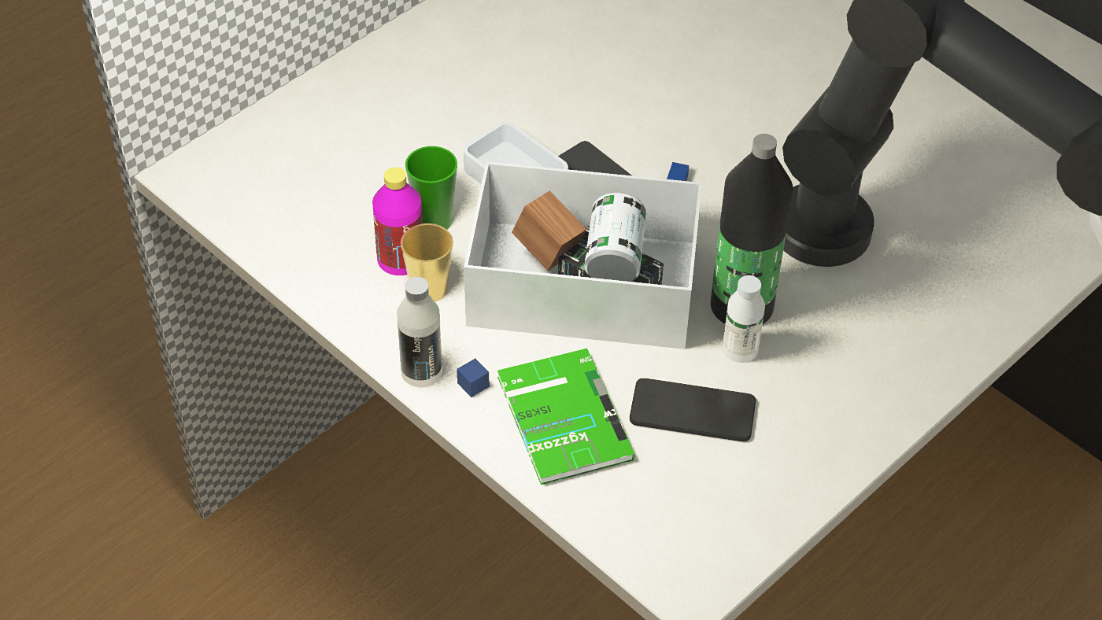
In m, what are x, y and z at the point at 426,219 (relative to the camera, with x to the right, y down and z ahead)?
(-0.176, -0.128, 2.618)

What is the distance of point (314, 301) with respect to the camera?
255.8cm

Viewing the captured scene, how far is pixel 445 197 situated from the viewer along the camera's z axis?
2586 mm

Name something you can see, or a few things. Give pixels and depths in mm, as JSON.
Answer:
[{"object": "bottle", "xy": [744, 321], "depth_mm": 2434}]

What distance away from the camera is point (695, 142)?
2.777 m

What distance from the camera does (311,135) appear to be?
2.774 meters

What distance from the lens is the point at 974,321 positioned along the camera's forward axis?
2552 mm

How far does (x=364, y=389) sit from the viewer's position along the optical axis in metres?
3.519

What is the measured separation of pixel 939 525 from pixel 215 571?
1.308m

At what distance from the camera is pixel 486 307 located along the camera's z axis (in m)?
2.497

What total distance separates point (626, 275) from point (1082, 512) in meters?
1.346

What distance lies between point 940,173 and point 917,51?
0.506 m

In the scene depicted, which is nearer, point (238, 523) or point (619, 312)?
point (619, 312)

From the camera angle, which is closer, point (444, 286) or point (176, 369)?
point (444, 286)

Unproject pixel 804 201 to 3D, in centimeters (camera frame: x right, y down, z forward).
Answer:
(35.3, -15.2, 258.2)

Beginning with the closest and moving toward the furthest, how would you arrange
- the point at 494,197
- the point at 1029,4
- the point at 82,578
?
1. the point at 494,197
2. the point at 1029,4
3. the point at 82,578

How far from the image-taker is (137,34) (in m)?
2.555

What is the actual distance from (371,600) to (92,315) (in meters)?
0.886
